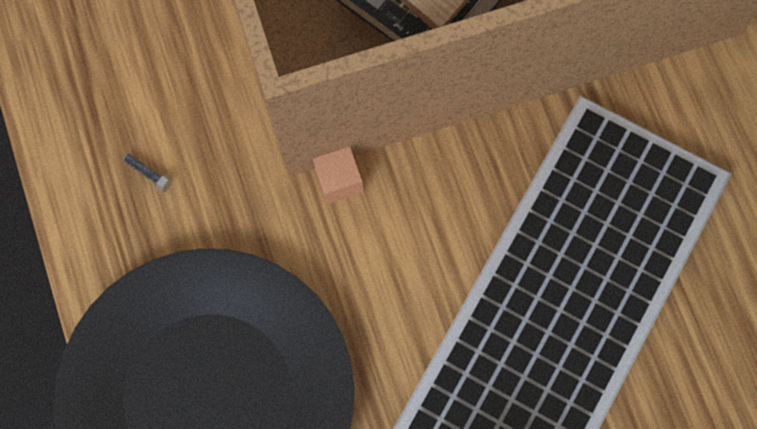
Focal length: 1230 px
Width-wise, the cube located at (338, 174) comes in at 0.03 m.
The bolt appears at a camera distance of 0.95 m.
